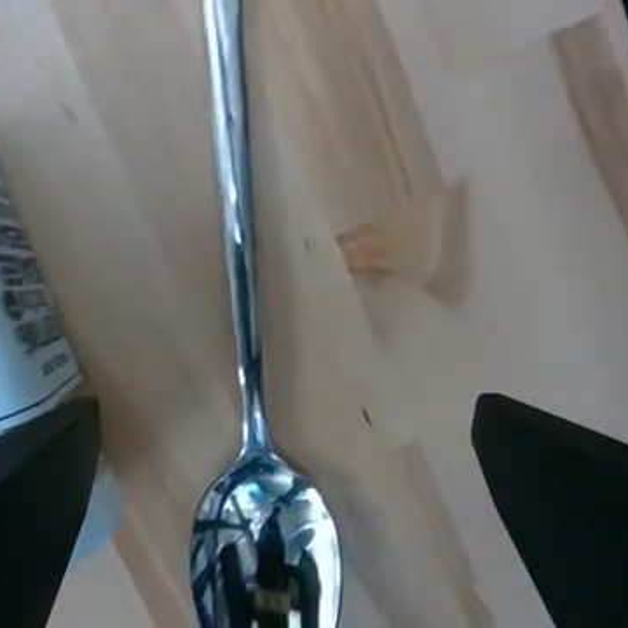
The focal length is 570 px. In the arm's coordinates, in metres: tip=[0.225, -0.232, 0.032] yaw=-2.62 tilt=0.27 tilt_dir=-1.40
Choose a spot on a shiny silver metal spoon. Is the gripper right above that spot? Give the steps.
Shiny silver metal spoon: pixel (264, 548)
Where the gripper would land: (259, 374)
Gap right in the image: about 0.000 m
Gap up in the image: about -0.046 m
Image right, in the arm's axes = (cos(yaw), sin(yaw)) = (cos(-2.62), sin(-2.62)) = (-0.867, -0.498)
Image up, in the arm's axes = (-sin(yaw), cos(yaw)) = (0.498, -0.867)
Move = gap right * image right + gap up * image up = 0.000 * (-0.867, -0.498) + (-0.046) * (0.498, -0.867) = (-0.023, 0.040) m
Target = tip + move = (0.225, -0.232) + (-0.023, 0.040) = (0.202, -0.192) m
Distance to move = sqrt((-0.023)^2 + 0.040^2) = 0.046 m
Lined up (within 0.02 m)? 0.046 >= 0.02, so no
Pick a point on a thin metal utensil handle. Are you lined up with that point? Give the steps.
Thin metal utensil handle: pixel (229, 77)
Where the gripper would land: (259, 374)
Gap right in the image: about -0.008 m
Gap up in the image: about 0.078 m
Image right, in the arm's axes = (cos(yaw), sin(yaw)) = (cos(-2.62), sin(-2.62)) = (-0.867, -0.498)
Image up, in the arm's axes = (-sin(yaw), cos(yaw)) = (0.498, -0.867)
Move = gap right * image right + gap up * image up = -0.008 * (-0.867, -0.498) + 0.078 * (0.498, -0.867) = (0.046, -0.064) m
Target = tip + move = (0.225, -0.232) + (0.046, -0.064) = (0.271, -0.296) m
Distance to move = sqrt(0.046^2 + (-0.064)^2) = 0.079 m
Lined up (within 0.02 m)? 0.079 >= 0.02, so no
